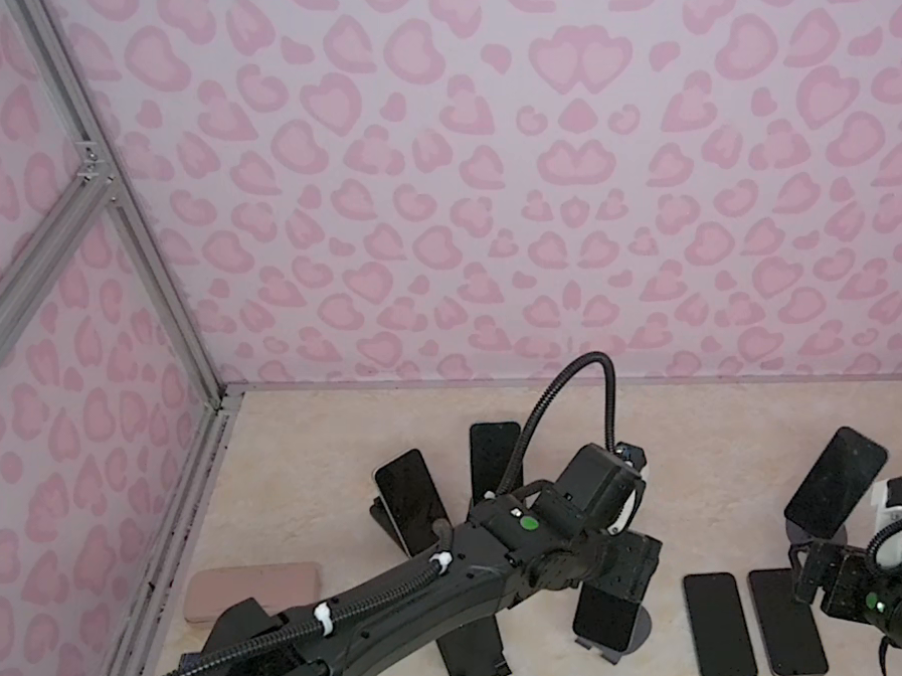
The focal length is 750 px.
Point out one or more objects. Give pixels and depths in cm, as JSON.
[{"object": "purple phone", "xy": [718, 623], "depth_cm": 95.2}, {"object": "black folding stand, front", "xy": [470, 665], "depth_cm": 89.5}]
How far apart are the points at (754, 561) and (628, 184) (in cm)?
53.9
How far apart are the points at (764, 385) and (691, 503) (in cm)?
28.4
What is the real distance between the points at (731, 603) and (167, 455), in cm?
85.1
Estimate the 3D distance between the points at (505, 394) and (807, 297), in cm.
49.1
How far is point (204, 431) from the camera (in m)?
1.224
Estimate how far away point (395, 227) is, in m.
1.049
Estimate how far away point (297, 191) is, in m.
0.999
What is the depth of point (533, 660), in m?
0.928
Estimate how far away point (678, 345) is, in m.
1.213
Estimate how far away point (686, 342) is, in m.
1.208
